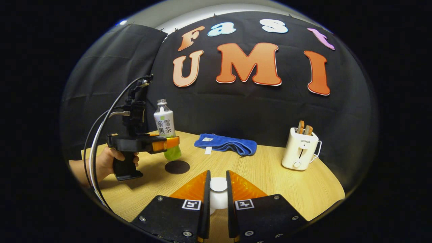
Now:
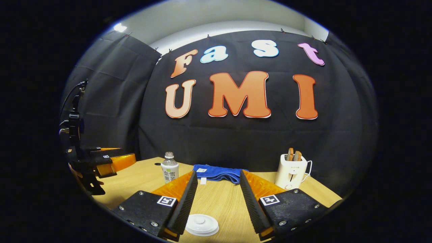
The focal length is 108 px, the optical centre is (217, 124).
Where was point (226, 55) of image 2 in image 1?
[234, 29]
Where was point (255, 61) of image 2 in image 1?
[264, 35]
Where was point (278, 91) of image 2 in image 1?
[288, 62]
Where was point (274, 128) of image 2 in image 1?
[285, 98]
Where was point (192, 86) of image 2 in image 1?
[199, 56]
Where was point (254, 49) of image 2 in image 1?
[263, 25]
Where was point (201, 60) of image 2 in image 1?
[209, 34]
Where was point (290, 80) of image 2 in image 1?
[301, 54]
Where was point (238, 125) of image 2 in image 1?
[247, 91]
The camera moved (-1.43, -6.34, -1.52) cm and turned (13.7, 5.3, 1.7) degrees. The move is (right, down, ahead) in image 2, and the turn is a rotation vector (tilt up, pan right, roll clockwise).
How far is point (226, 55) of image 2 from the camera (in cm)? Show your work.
Same point in image 1: (234, 29)
Lens distortion: too large to triangulate
Depth by eye ≈ 61.8 cm
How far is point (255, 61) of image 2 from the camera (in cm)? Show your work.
Same point in image 1: (264, 35)
Lens distortion: too large to triangulate
Depth by eye ≈ 53.6 cm
